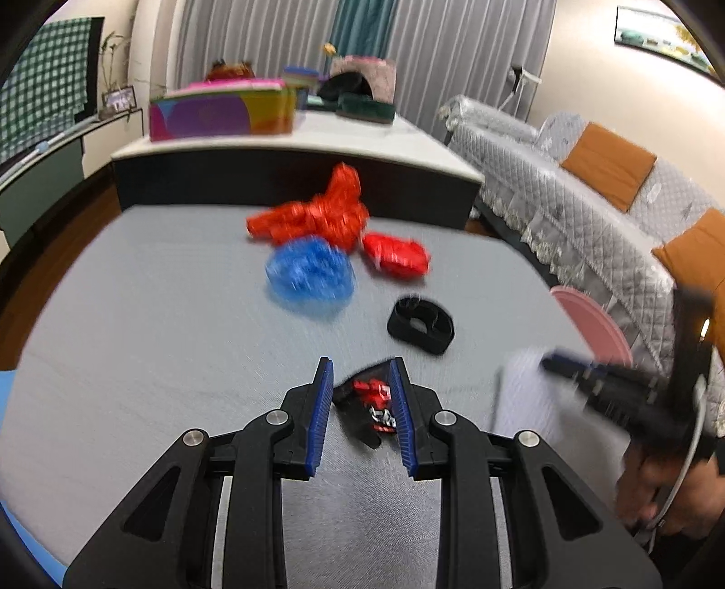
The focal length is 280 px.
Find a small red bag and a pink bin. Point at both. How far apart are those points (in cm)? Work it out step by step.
Small red bag: at (401, 258), depth ≈ 29.4 cm
Pink bin: at (592, 328), depth ≈ 44.6 cm
Difference across the image ≈ 46.6 cm
Depth difference = 44.6 - 29.4 = 15.2 cm
Straight-line distance = √(difference across the image² + depth difference²) = √(46.6² + 15.2²) = 49.0 cm
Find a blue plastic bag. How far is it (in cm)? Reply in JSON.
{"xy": [306, 268], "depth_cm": 26.5}
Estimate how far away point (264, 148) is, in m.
0.311
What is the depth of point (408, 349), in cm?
24.4
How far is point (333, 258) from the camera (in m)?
0.279
